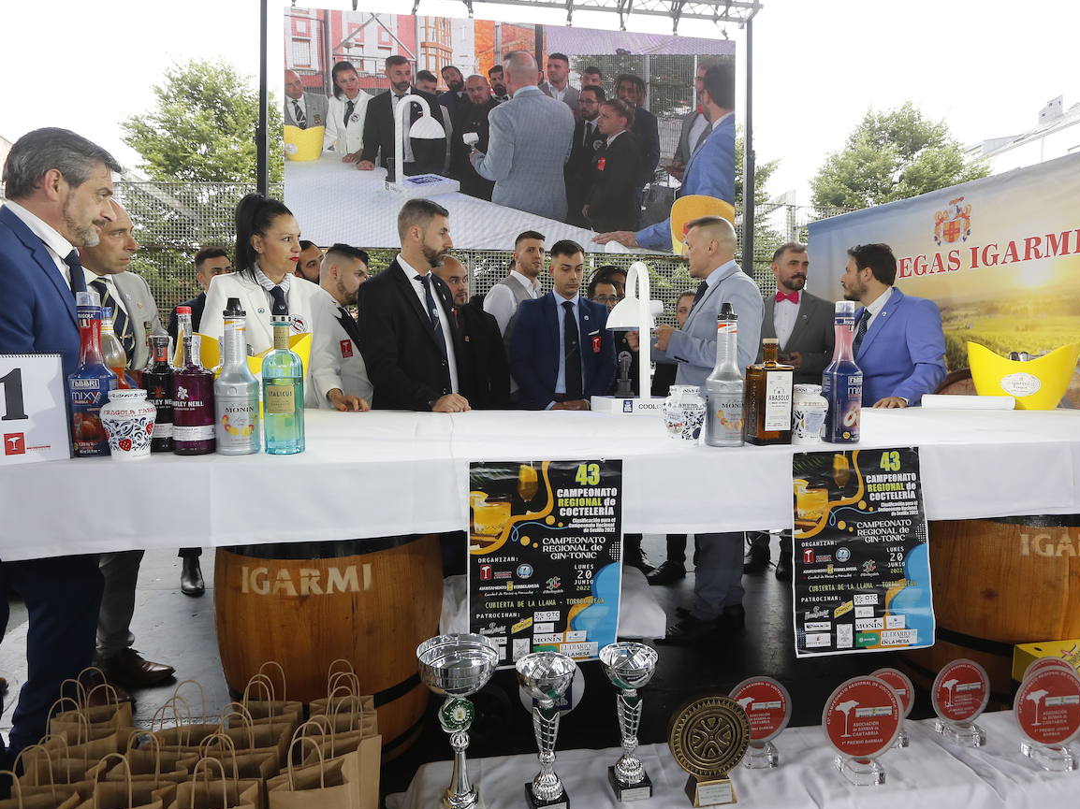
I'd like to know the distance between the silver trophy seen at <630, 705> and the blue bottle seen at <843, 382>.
0.84 m.
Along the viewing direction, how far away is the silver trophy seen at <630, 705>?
1.66 m.
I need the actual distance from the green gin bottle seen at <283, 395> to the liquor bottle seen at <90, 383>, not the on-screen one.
0.38 m.
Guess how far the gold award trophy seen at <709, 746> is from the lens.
1.63 m.
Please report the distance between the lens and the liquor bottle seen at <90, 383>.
1.57 m.
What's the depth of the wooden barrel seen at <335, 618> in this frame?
1.76 m.
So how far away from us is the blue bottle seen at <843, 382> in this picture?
1.74 m.
